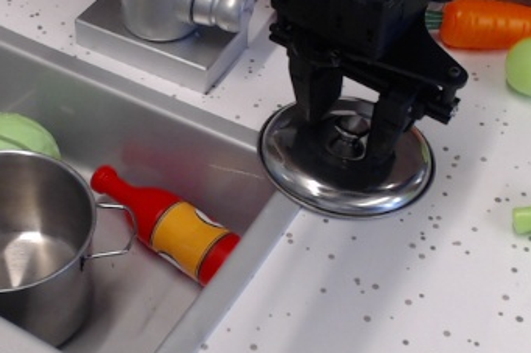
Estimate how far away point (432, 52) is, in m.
0.43
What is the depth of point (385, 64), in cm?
43.3
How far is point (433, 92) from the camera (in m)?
0.44
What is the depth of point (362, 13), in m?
0.42
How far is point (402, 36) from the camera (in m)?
0.44
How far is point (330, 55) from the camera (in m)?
0.46
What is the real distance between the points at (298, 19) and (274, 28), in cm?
2.4
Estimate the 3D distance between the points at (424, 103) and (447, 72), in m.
0.02
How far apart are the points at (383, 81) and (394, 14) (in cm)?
4.2
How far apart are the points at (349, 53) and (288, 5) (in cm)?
4.2
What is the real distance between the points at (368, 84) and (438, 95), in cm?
3.5
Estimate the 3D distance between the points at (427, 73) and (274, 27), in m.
0.09
